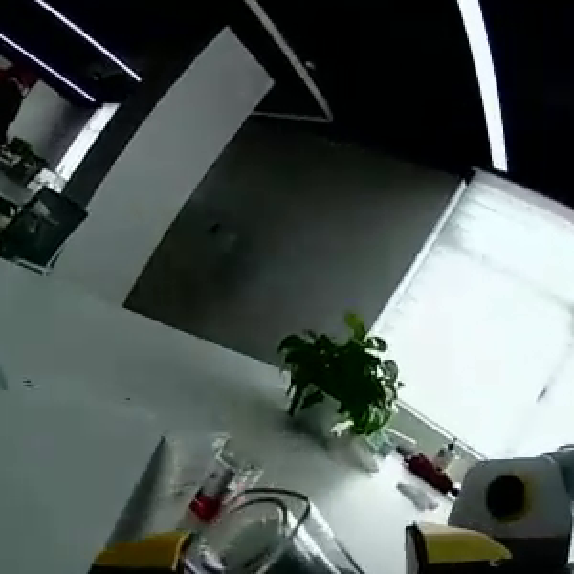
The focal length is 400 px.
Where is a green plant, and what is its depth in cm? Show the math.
Pixel: (347, 372)
Endpoints: (322, 333), (359, 434)
Size in the image = √((359 − 322)² + (434 − 333)²) = 108 px
Real size ≈ 32.1 cm
Depth = focal length × real size ÷ size in the image = 400 × 32.1 ÷ 108 = 118.9 cm
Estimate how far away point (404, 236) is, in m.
2.825
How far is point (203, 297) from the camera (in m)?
3.453
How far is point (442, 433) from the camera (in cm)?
240.8
